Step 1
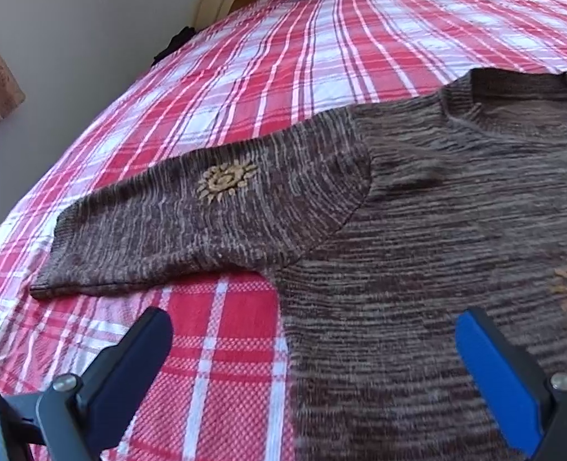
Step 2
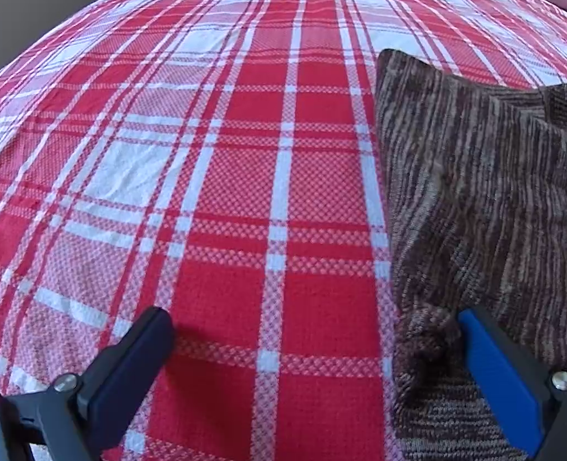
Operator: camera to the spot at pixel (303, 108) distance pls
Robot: 182 millimeters
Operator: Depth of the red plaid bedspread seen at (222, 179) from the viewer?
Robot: 151 millimeters
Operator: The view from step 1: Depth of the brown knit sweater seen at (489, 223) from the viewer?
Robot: 176 millimeters
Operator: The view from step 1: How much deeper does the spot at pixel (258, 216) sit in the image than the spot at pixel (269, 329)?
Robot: 69 millimeters
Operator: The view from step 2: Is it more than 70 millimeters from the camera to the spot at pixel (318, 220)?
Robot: yes
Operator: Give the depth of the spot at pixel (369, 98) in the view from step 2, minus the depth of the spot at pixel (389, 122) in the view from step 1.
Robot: -88 millimeters
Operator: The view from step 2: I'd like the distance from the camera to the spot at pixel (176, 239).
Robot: 131 millimeters
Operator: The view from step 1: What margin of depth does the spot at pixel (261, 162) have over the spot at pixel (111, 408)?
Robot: 215 millimeters
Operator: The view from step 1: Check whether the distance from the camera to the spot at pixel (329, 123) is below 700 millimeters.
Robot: yes
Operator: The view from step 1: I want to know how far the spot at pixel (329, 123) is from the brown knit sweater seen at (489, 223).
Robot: 168 millimeters
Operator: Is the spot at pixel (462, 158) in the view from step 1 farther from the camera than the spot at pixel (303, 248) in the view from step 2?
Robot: yes
